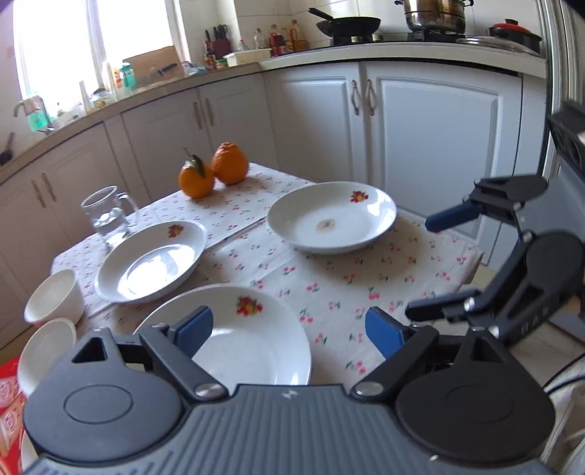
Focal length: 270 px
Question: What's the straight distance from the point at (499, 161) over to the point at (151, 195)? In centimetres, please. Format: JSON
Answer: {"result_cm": 141.5}

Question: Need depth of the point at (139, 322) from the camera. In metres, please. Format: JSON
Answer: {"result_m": 0.293}

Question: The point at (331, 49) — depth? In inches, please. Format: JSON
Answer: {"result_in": 32.4}

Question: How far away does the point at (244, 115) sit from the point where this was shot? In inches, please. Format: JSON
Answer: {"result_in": 51.1}

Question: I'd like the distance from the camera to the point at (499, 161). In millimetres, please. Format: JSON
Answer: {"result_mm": 623}

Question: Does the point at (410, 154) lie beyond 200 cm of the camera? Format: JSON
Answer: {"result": false}

